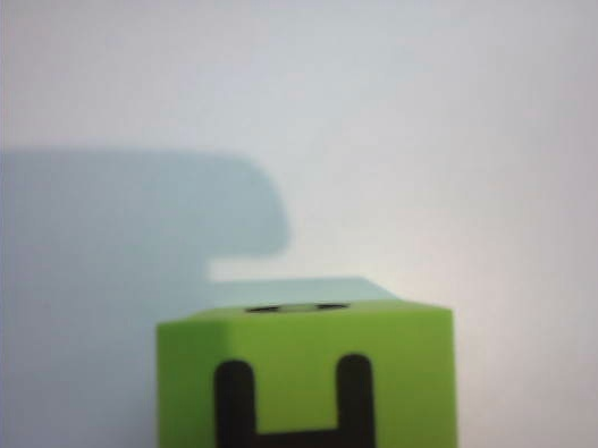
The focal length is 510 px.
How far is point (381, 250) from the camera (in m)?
0.14
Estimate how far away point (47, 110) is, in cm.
13.0
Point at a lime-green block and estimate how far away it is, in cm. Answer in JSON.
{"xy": [306, 422], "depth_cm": 8.0}
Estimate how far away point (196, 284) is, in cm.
13.3
